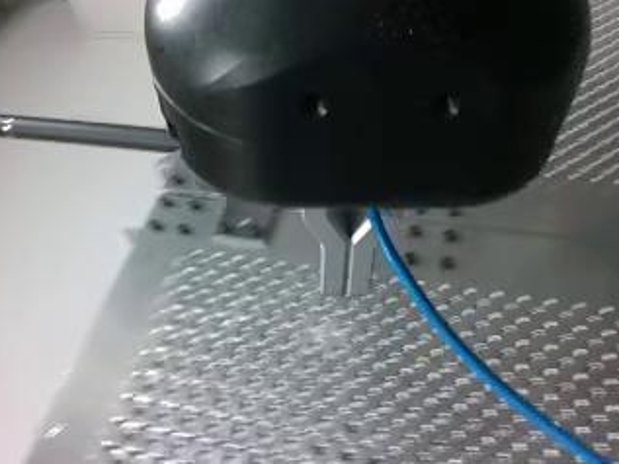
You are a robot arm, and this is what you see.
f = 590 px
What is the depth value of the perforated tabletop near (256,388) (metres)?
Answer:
About 0.448 metres
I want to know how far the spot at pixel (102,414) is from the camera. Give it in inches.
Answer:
About 17.7 inches
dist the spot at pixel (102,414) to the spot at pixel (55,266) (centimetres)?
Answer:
About 18.6 centimetres
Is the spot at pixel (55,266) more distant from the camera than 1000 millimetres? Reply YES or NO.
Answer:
NO
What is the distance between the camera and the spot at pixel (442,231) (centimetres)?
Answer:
About 52.1 centimetres
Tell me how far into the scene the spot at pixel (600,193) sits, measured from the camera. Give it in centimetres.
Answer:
About 52.6 centimetres
